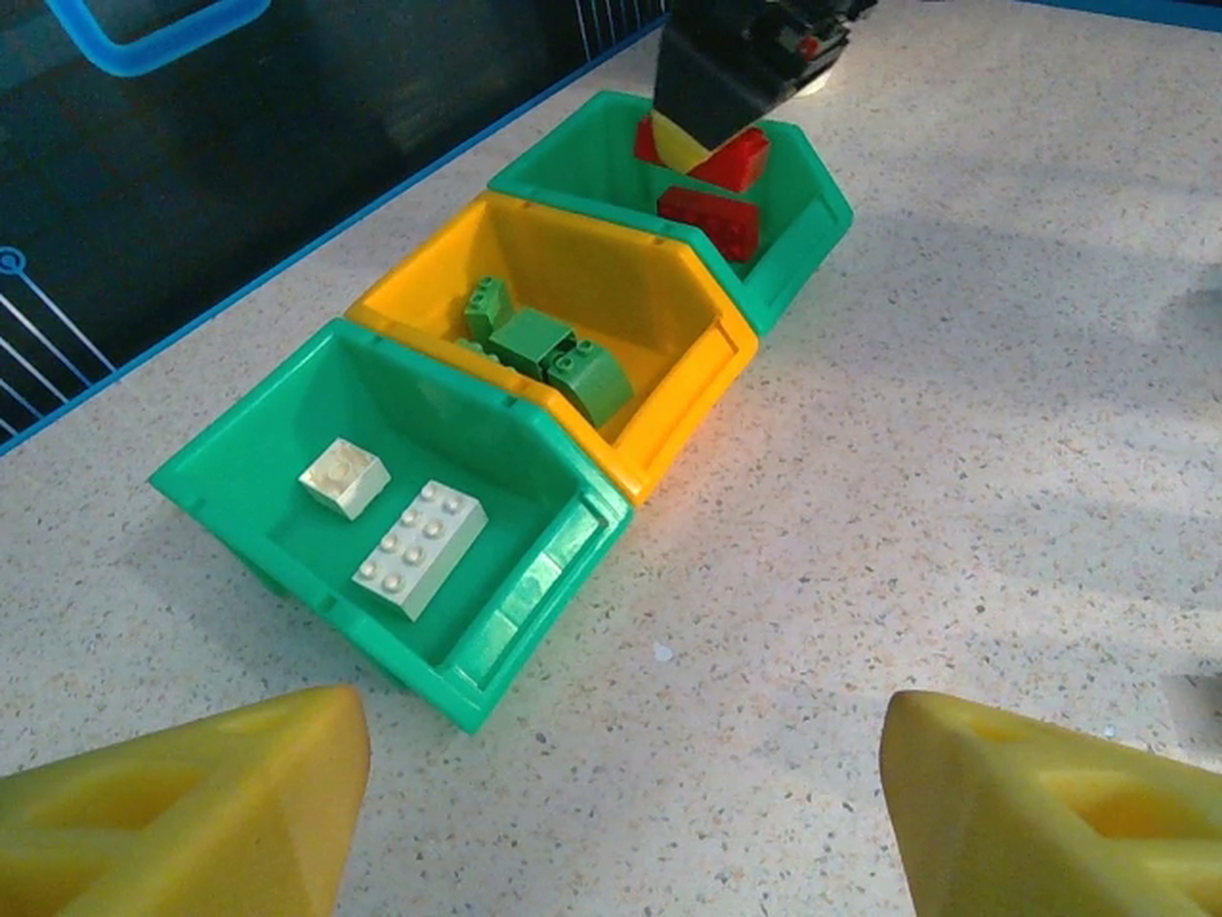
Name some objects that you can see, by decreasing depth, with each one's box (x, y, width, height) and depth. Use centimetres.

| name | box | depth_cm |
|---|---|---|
| green plastic bin | [489, 92, 364, 244] | 48.4 |
| red toy brick | [657, 185, 103, 77] | 46.1 |
| green toy brick | [464, 277, 50, 67] | 43.0 |
| yellow plastic bin | [346, 193, 412, 313] | 41.7 |
| green toy brick | [487, 308, 90, 74] | 41.3 |
| green toy brick | [546, 340, 86, 88] | 39.8 |
| white toy brick | [300, 439, 90, 83] | 38.7 |
| green plastic bin | [151, 319, 481, 413] | 37.4 |
| white toy brick | [353, 481, 134, 140] | 35.8 |

